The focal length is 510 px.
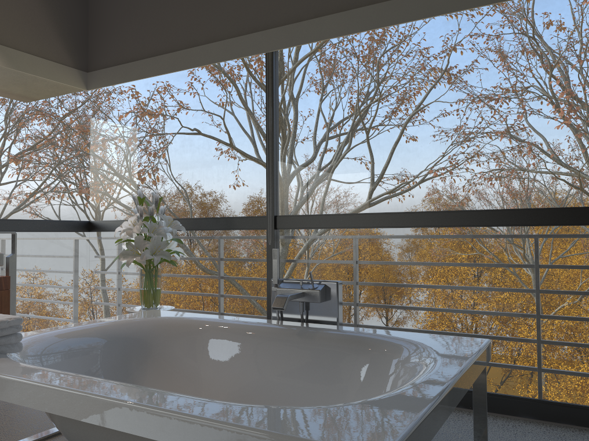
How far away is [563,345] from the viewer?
17.6 ft

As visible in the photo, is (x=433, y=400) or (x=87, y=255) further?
(x=87, y=255)

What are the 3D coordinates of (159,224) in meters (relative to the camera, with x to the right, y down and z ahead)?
(-0.85, 0.03, 3.24)

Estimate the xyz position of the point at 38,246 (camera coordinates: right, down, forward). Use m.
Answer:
(-3.05, 0.31, 6.13)

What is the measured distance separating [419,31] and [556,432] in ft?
12.6

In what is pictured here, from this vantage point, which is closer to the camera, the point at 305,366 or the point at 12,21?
the point at 305,366

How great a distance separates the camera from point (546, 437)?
2409 mm

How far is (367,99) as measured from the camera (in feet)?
62.7

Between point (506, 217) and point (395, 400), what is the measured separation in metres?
1.65

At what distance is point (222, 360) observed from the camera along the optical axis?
2597mm

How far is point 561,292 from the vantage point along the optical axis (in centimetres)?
550

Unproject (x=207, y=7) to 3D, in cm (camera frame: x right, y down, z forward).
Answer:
(-63, -155, 371)

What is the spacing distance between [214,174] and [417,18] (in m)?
3.34

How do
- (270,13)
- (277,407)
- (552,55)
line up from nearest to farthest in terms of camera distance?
1. (277,407)
2. (270,13)
3. (552,55)

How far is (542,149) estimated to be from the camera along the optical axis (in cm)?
1363

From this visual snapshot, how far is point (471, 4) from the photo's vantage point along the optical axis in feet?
9.15

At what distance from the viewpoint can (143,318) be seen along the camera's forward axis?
2810 mm

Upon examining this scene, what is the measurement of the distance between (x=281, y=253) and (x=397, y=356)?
14.1m

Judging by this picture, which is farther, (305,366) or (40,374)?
(305,366)

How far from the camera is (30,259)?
6085 millimetres

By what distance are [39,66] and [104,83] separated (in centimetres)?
49

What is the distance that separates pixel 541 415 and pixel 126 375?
83.3 inches

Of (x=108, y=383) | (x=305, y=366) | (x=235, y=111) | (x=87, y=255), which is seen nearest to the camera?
(x=108, y=383)
